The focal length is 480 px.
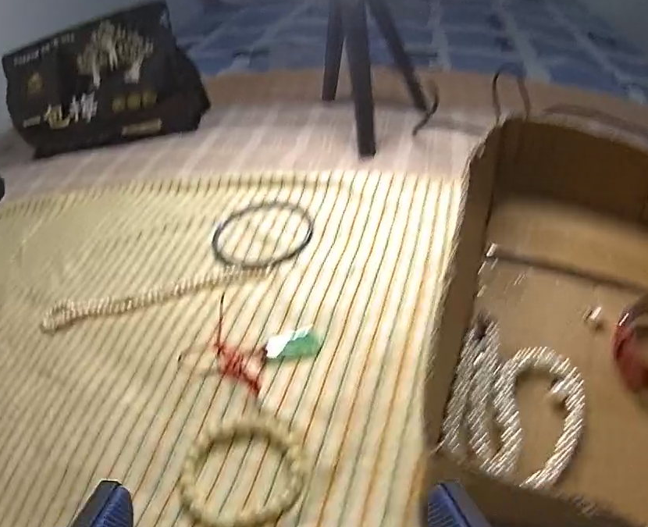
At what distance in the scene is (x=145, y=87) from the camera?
0.467m

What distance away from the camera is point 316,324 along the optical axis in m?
0.273

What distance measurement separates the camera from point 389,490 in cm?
19.6

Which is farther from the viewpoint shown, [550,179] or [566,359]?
[550,179]

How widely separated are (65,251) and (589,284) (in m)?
0.390

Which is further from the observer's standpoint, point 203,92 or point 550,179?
point 203,92

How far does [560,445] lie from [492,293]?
0.103 metres

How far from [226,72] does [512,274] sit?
54.1 cm

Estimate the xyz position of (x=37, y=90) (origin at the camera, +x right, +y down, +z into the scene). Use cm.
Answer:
(-32.6, -22.3, 47.4)

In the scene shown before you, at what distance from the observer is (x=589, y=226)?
306 mm

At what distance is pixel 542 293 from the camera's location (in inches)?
10.49

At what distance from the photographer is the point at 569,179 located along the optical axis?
1.044 feet

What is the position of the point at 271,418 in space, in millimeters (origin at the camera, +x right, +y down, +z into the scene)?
(-26, 76, 228)

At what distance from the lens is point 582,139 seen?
0.980 feet

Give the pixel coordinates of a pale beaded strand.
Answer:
[525, 411]

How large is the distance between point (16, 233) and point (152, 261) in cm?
18.2

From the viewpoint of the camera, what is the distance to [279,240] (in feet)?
1.088

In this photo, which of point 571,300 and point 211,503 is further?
point 571,300
